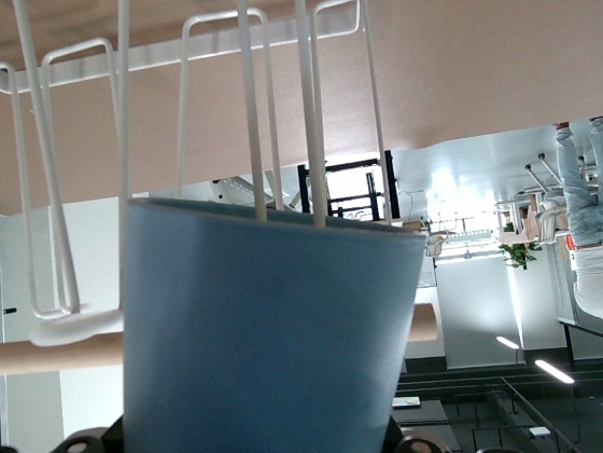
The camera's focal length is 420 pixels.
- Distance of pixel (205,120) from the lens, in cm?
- 39.6 cm.
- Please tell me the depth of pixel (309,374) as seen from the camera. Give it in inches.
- 3.2 in.
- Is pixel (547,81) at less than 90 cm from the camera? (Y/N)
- Y.
